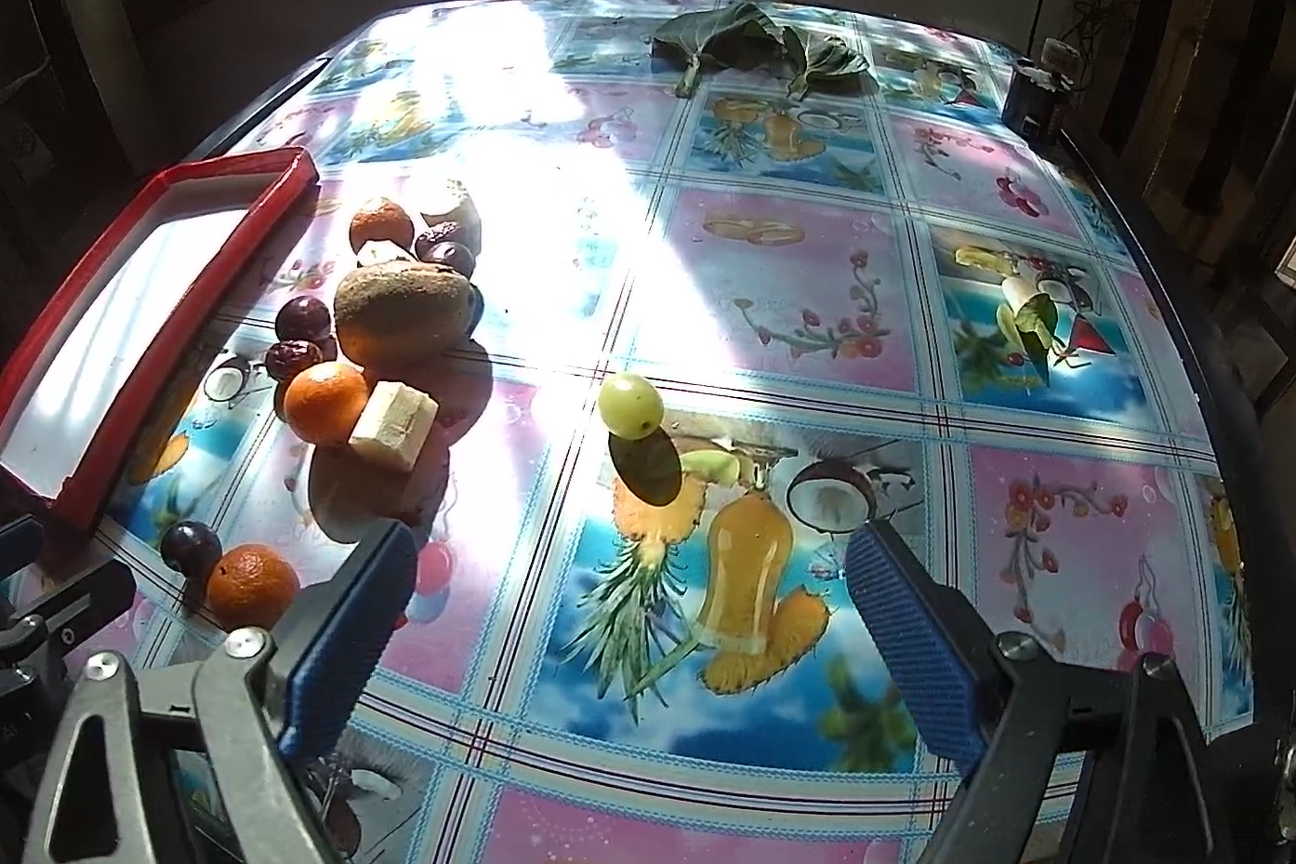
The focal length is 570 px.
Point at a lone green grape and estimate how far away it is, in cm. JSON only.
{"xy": [630, 405], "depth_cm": 20.4}
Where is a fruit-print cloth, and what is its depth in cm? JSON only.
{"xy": [728, 829], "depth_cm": 12.6}
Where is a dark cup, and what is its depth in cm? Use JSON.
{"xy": [1035, 94], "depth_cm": 34.2}
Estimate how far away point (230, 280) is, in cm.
28.6
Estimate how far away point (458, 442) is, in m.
0.219
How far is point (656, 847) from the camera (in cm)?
12.3
